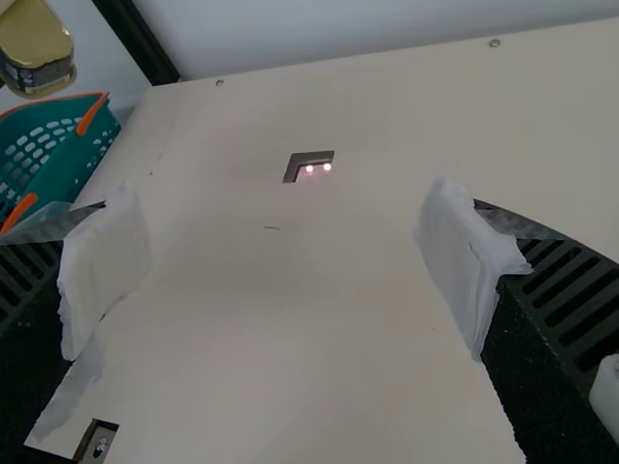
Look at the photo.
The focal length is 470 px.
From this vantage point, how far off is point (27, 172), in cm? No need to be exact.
90 cm

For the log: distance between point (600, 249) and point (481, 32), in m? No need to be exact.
0.40 m

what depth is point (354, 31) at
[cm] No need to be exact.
72 cm

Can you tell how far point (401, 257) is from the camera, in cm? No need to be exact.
47 cm

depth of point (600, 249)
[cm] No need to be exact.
41 cm

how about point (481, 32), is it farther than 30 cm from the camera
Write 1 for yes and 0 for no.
1

